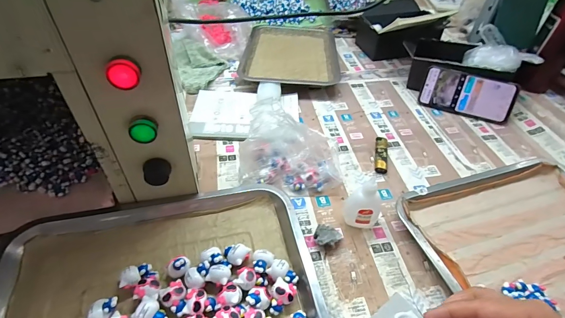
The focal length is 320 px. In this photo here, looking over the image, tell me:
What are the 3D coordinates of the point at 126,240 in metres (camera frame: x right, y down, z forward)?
(-0.191, 0.100, 0.390)

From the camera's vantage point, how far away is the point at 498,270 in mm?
392

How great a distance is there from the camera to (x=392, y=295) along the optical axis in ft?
1.20

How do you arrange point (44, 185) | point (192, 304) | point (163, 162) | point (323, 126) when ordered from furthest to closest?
1. point (323, 126)
2. point (44, 185)
3. point (163, 162)
4. point (192, 304)

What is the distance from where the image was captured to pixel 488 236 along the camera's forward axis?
0.43m

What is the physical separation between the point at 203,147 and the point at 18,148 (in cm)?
25.4

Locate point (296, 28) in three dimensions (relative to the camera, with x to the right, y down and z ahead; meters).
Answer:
(0.038, -0.344, 0.842)

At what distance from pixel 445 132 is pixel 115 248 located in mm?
559

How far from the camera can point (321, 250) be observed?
0.41 metres

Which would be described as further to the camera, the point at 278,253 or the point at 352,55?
the point at 352,55

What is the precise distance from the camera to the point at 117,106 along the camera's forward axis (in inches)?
12.71

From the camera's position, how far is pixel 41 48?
0.27 m

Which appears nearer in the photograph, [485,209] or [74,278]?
[74,278]

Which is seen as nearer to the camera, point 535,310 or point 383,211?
point 535,310

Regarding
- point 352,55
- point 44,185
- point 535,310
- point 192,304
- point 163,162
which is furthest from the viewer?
point 352,55

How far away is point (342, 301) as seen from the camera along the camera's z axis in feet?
1.18

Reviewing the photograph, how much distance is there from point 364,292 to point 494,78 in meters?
0.47

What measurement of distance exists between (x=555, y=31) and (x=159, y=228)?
721mm

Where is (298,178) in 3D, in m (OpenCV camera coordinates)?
(0.024, 0.030, 0.472)

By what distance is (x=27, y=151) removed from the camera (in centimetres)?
44.8

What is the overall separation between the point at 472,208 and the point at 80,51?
0.51 m

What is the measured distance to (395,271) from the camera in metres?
0.39

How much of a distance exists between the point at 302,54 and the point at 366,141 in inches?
11.88
